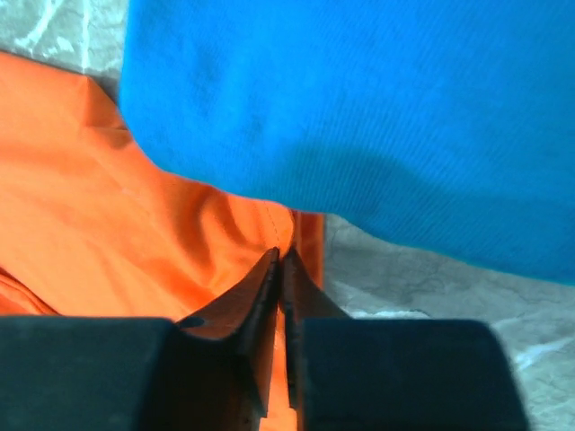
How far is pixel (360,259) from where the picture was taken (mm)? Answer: 140 millimetres
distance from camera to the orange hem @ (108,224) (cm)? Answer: 19.1 centimetres
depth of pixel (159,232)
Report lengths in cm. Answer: 16.6 centimetres
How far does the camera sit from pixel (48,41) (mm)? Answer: 157 millimetres
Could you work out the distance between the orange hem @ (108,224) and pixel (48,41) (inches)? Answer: 3.6 inches
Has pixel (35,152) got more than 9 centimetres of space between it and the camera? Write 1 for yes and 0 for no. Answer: 1
